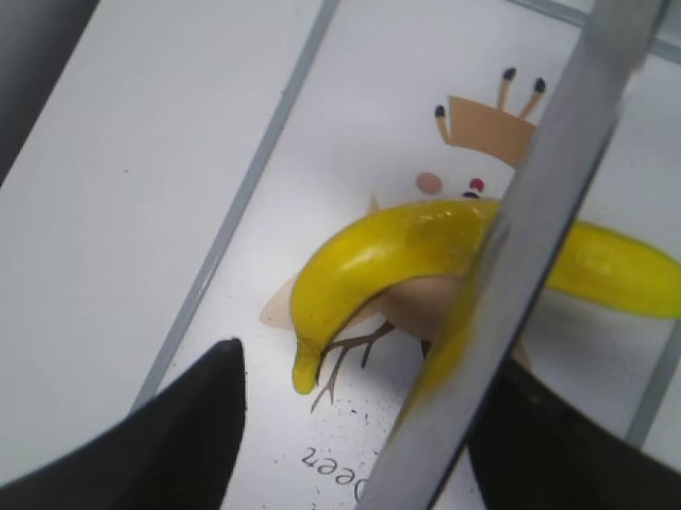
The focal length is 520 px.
**From this vantage point, how far off is point (x=82, y=90)?
A: 0.196 m
B: 0.089 m
C: 0.132 m
D: 0.292 m**
D

**Tell me the distance from the viewpoint to point (x=216, y=489).
A: 0.105 m
B: 0.161 m**
A

**I'd like the distance from the camera to point (x=504, y=404).
A: 0.150 m
B: 0.097 m**
B

**What's the range from the camera to point (x=238, y=122)?
A: 0.591 m
B: 0.279 m**
B

**Give me the range from the camera to point (x=30, y=155).
A: 0.293 m
B: 0.083 m
C: 0.044 m
D: 0.156 m**
A

**Compute the depth of point (x=665, y=317) in camera coordinates.
A: 0.223 m
B: 0.314 m**
A

**At what distance from the camera does point (x=368, y=269) appear?
A: 0.230 m
B: 0.796 m
C: 0.428 m
D: 0.124 m**
A

